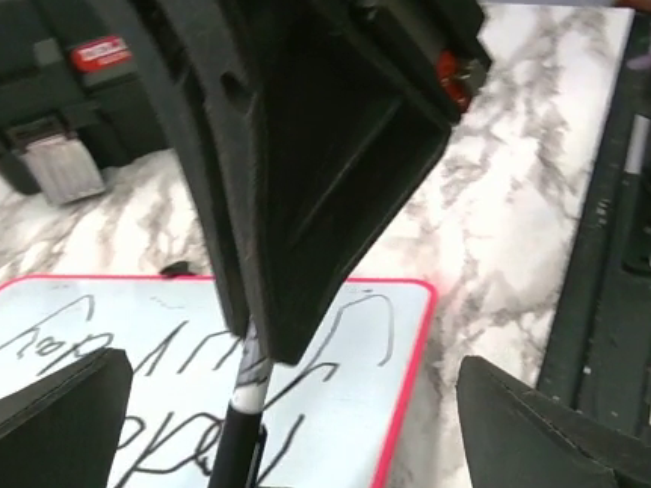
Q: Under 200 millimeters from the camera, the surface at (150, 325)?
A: no
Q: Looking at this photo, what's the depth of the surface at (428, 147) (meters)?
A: 0.163 meters
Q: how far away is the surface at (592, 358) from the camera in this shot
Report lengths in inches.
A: 17.4 inches
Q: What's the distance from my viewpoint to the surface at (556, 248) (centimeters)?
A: 50.8 centimeters
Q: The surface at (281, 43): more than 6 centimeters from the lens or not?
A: yes
